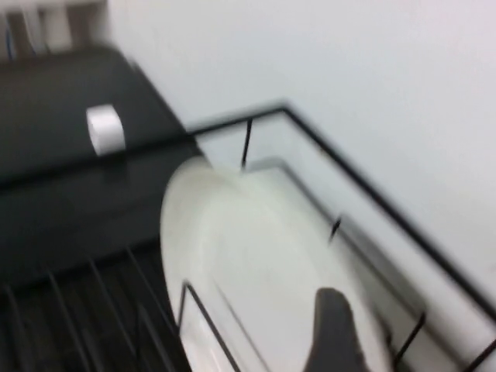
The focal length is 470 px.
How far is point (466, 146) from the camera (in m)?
0.296
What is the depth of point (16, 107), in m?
0.523
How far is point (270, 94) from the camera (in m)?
0.440
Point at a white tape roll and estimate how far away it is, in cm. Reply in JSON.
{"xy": [105, 129], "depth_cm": 48.4}
